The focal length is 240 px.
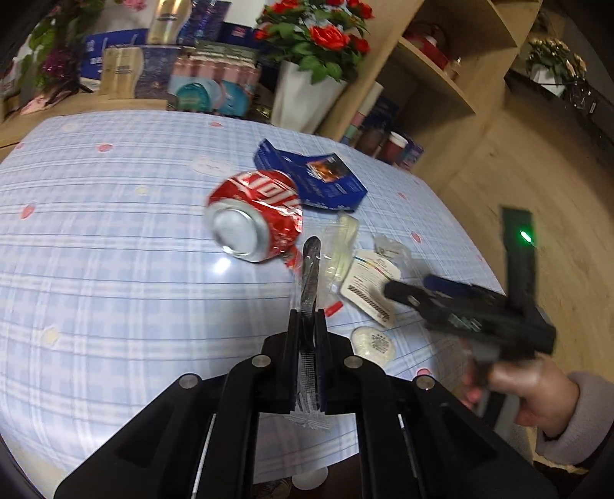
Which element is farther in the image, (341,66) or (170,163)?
(341,66)

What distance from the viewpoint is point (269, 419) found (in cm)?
14.1

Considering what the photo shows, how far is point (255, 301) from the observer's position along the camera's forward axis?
0.202 meters

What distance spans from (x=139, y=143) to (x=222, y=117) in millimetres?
221

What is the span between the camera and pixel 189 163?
0.288m

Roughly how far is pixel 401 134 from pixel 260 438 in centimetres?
98.8

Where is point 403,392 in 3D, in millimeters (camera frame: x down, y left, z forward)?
(45, -32, 63)

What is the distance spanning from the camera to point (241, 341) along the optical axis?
17.4 centimetres

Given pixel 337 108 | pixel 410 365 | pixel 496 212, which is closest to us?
pixel 410 365

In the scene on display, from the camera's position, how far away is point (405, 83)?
736 mm

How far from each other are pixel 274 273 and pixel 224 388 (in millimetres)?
171

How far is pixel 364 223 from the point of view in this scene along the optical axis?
365mm

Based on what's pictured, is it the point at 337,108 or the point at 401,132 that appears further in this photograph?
the point at 401,132

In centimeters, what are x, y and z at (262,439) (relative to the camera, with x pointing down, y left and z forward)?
(13.2, 3.1, 12.9)

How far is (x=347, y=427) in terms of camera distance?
15.7cm

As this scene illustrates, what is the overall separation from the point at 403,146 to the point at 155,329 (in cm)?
79.6

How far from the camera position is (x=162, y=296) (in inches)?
6.56

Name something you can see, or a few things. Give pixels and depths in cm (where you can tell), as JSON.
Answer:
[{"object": "blue checked table", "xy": [114, 250], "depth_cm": 16.7}, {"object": "crushed red cola can", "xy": [253, 214], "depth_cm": 19.0}, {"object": "blue packet", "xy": [315, 178], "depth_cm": 36.0}, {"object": "white flower pot", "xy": [302, 96], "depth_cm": 47.3}, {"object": "wooden floor", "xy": [537, 172]}, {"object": "white labelled bottle", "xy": [368, 291], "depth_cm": 24.5}]
